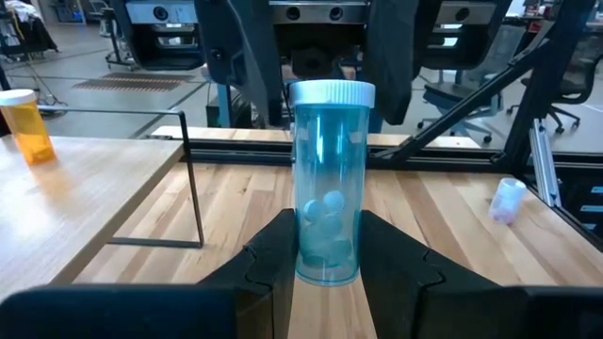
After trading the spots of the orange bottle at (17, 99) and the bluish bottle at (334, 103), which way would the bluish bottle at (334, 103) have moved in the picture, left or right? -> Left
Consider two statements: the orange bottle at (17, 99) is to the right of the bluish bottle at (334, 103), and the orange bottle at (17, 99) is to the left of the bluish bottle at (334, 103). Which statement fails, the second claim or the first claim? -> The first claim
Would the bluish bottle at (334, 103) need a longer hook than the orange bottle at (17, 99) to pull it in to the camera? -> No
